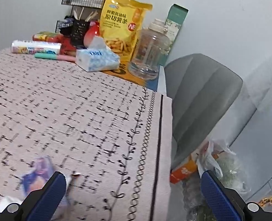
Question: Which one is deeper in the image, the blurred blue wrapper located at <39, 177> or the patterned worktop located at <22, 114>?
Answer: The patterned worktop is deeper.

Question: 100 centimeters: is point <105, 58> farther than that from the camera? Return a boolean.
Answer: false

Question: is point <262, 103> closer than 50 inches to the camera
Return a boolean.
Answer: true

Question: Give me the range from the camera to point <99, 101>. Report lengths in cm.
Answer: I'd say 40.2 centimeters.

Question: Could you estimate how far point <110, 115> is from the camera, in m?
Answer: About 0.370 meters from the camera.

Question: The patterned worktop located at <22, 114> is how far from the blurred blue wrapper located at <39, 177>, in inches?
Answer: I'd say 7.1 inches.

